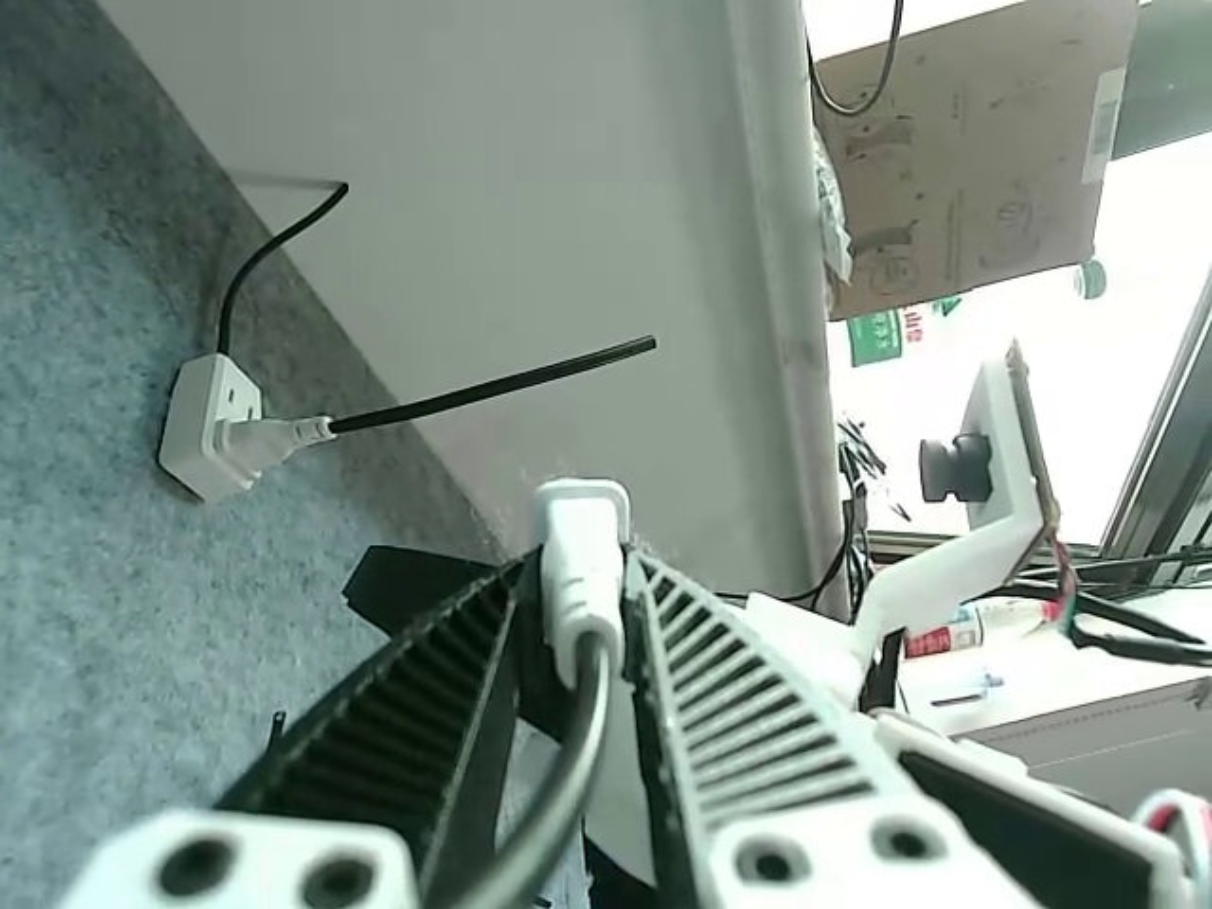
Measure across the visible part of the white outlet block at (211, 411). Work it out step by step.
Physical span: about 5.4 cm
Opposite edges: (203, 500), (217, 355)
Apparent span = sqrt((217 - 203)^2 + (500 - 355)^2) = 146 px
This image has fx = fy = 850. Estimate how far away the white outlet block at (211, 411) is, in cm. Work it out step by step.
Depth = focal length * physical span / apparent span = 850 * 5.4 / 146 = 31.4 cm
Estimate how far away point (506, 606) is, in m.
0.116
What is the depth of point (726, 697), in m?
0.096
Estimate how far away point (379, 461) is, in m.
0.472
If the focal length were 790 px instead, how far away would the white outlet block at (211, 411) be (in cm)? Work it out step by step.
Depth = focal length * physical span / apparent span = 790 * 5.4 / 146 = 29.2 cm
